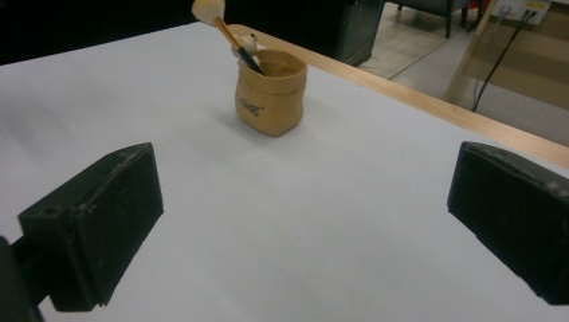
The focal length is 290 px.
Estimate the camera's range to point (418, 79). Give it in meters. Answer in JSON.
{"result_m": 2.135}
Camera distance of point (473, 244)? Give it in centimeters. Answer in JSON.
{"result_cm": 24.9}
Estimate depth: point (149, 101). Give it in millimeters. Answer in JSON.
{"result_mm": 392}
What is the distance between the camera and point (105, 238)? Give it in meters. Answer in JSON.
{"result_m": 0.061}
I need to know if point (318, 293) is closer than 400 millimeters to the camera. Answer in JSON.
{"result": true}
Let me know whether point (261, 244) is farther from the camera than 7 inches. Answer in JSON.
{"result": true}
